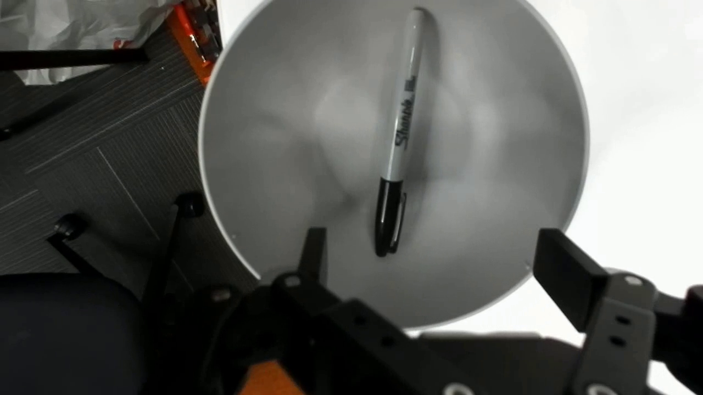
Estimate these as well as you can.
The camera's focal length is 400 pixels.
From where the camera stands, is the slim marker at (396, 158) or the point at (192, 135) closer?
The slim marker at (396, 158)

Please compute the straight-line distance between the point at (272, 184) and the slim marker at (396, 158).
72 mm

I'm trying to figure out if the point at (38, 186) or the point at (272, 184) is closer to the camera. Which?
The point at (272, 184)

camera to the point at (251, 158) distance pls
203 mm

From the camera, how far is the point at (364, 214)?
253 mm

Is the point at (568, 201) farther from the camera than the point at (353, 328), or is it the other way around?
The point at (568, 201)

